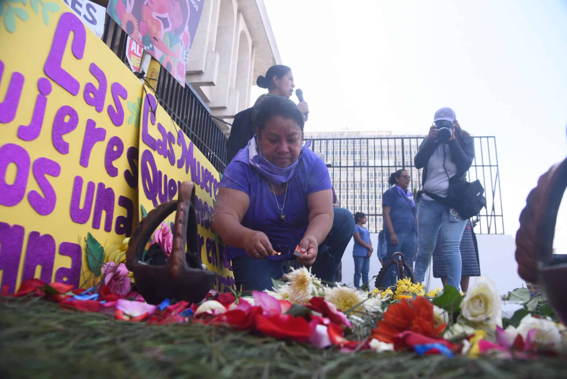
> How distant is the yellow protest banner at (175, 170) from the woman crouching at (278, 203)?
0.51m
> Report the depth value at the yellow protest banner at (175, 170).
2.23m
